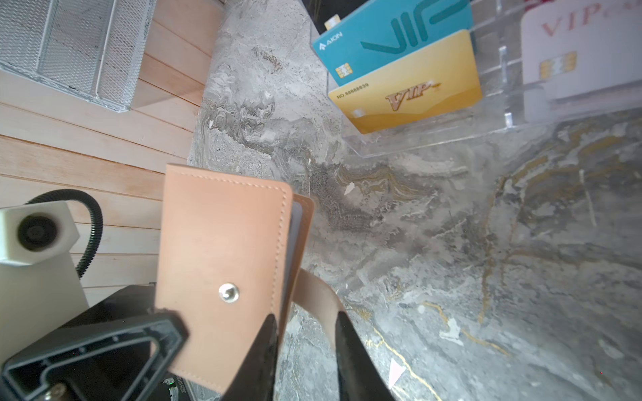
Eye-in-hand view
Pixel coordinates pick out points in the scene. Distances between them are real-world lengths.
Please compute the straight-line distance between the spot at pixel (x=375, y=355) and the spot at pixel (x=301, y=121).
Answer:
Approximately 8.9in.
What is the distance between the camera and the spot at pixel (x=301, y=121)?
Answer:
Approximately 10.5in.
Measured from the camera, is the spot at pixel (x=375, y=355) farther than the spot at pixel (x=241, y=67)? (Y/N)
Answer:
N.
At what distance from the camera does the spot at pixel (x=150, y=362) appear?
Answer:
Approximately 4.3in.
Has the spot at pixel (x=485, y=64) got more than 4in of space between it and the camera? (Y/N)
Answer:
Y.
